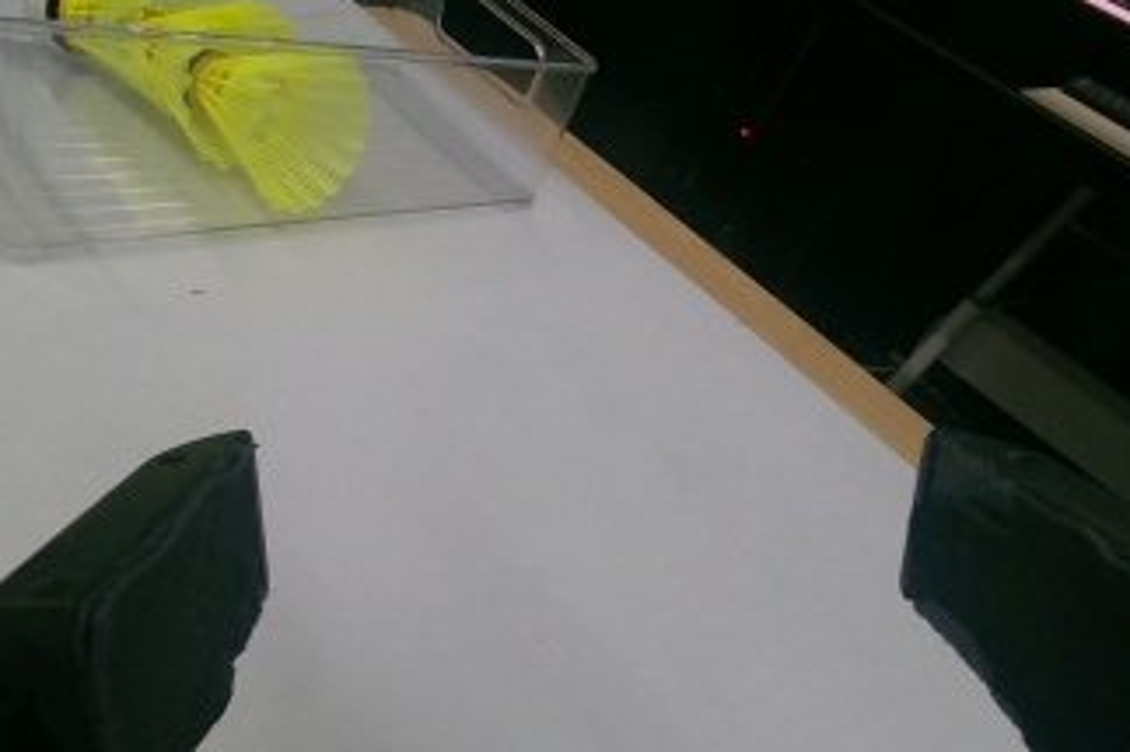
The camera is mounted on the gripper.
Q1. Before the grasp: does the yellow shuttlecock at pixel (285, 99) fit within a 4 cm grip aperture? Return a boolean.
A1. false

